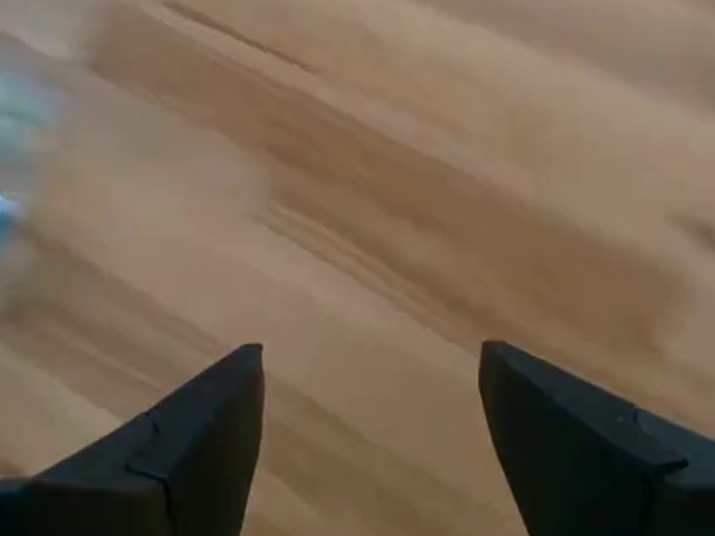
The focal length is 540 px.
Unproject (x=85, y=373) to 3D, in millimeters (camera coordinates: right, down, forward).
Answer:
(-118, 46, 226)

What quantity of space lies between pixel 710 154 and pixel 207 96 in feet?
0.66

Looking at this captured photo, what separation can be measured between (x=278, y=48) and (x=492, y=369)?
18.5 centimetres

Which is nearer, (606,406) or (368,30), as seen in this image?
(606,406)

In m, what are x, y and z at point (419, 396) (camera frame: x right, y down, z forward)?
(0.024, 0.049, 0.206)

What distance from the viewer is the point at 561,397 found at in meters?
0.08

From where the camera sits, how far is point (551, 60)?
0.22 metres

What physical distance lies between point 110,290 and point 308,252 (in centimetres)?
9.0

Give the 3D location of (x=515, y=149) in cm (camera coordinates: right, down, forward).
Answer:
(6.2, -4.6, 21.3)

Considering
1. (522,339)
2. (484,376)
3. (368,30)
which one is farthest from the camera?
(368,30)

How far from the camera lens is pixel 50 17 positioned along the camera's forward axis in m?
0.25

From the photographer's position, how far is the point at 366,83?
0.23m

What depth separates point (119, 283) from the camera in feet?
0.75

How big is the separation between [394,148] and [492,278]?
6.5cm

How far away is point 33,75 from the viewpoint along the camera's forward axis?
0.25 metres

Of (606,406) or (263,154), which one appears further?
(263,154)

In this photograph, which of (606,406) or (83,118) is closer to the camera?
(606,406)

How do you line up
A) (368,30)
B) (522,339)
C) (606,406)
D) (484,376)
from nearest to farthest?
(606,406), (484,376), (522,339), (368,30)

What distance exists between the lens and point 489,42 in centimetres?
22.0

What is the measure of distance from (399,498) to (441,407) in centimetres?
3.8

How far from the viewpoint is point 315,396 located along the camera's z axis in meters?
0.21

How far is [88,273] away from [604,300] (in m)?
0.21

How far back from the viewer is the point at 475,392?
0.20 meters
